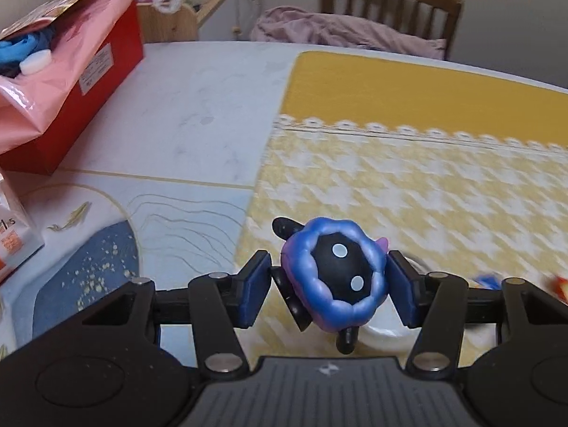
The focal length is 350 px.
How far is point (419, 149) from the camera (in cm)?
36.9
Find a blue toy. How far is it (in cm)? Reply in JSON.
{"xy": [330, 280], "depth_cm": 13.0}
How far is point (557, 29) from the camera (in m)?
1.07
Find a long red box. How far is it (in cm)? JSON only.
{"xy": [119, 53], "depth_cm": 41.7}
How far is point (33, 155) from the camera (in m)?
0.29
